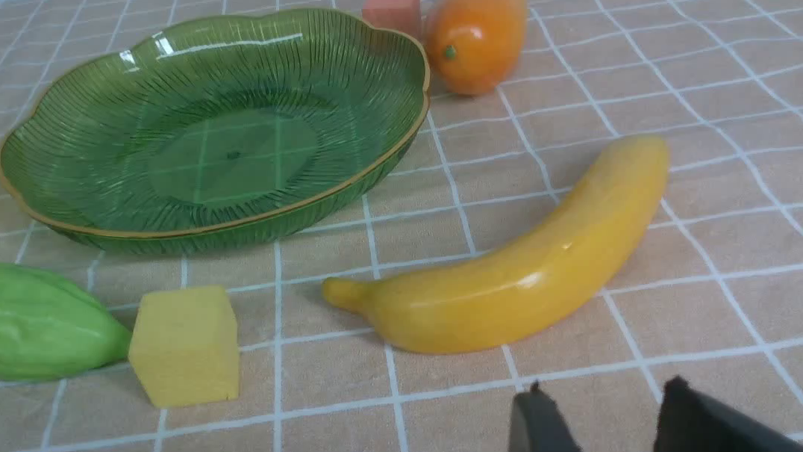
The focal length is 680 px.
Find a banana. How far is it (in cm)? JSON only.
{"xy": [521, 281], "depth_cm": 26.3}
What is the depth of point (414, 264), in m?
0.326
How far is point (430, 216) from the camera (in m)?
0.351
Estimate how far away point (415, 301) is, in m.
0.269
